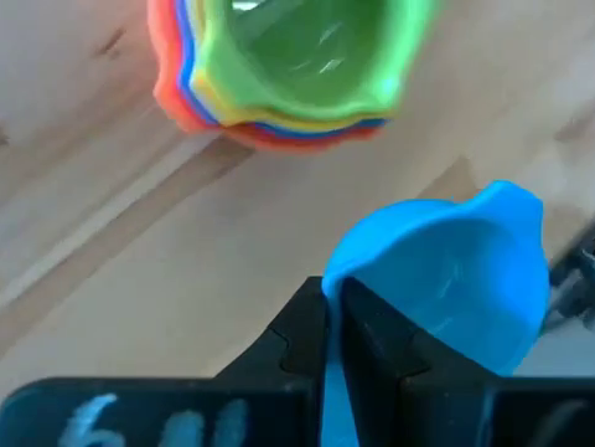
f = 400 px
**Question:** Has the bowl @ (458, 279) got more than 70 mm of space between it and the camera? True or false?
**Answer:** true

**Question:** farther from camera: point (484, 57) than point (134, 108)? True or false?
**Answer:** true

**Question:** Please identify which of point (572, 179) and point (522, 334) is nearest the camera. Tell me briefly.
**Answer:** That's point (522, 334).

**Question:** For this image, determine the depth of the green cup @ (308, 50). Tell me briefly.
**Answer:** It's 135 mm away.

**Question:** Camera-to-point (573, 29) range? Tell me briefly.
**Answer:** That's 241 mm.

**Question:** What is the depth value of point (253, 248)? Tell me briefly.
**Answer:** It's roughly 197 mm from the lens.

**Question:** How far is point (167, 279) from where the picture was taken? Tell me briefly.
**Answer:** Maybe 184 mm.

